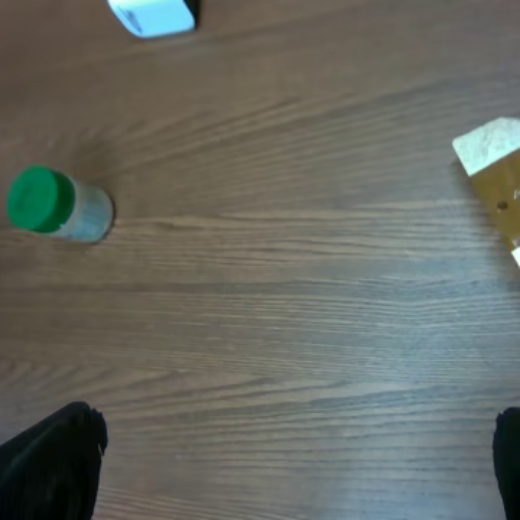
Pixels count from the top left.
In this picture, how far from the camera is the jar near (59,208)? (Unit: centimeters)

45.9 cm.

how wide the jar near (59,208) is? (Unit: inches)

Roughly 2.4 in.

